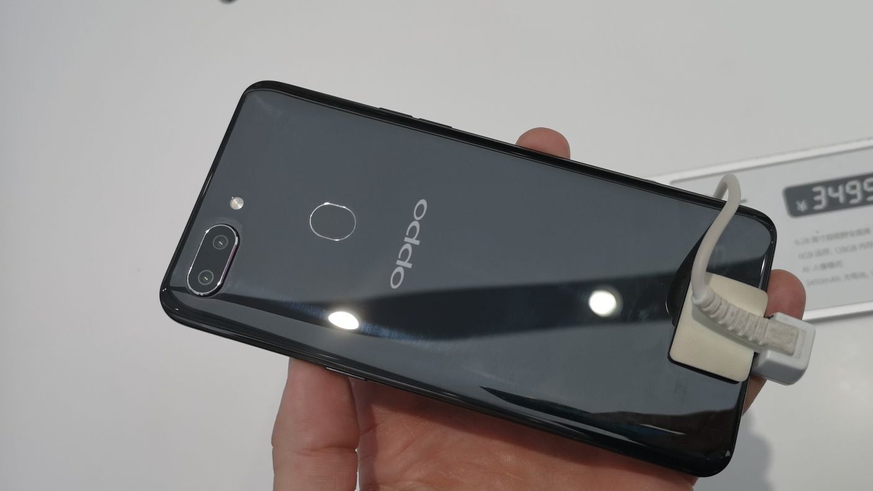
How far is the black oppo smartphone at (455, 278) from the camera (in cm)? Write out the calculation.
Opposite edges: (194, 203), (750, 368)
Actual size across the line of sight ≈ 15.8 cm
Size in the image = √((750 - 194)² + (368 - 203)²) = 580 px
Focal length ≈ 770 px
Depth = focal length · actual size / size in the image = 770 · 15.8 / 580 = 21.0 cm
